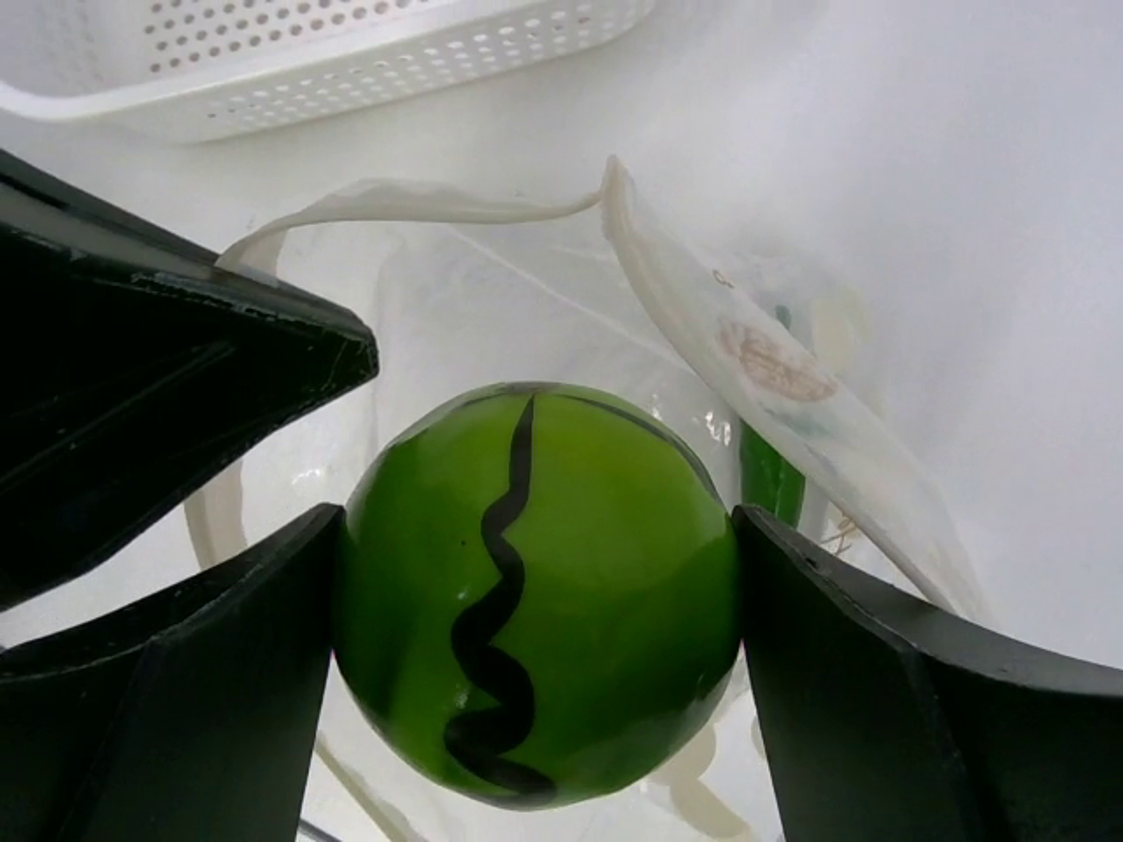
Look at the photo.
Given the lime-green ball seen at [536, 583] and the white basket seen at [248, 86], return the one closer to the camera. lime-green ball
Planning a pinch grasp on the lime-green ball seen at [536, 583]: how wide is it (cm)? 6.7
